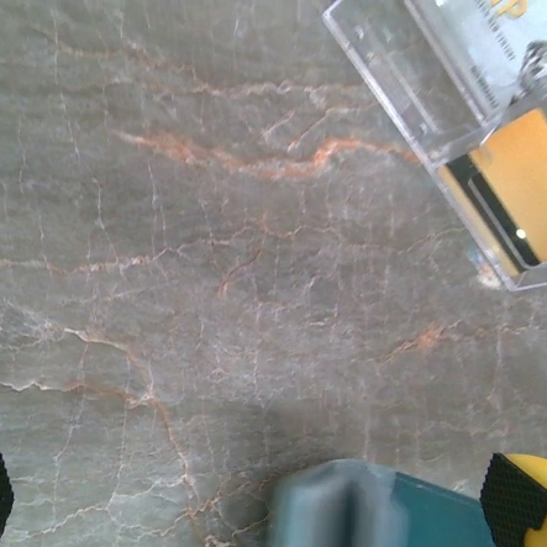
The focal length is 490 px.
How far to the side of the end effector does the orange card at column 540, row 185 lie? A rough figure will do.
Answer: 6 inches right
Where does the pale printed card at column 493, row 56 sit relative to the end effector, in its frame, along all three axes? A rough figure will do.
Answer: 5 inches right / 3 inches up / 8 inches forward
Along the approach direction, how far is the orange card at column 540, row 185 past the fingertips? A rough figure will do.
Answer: 8 inches
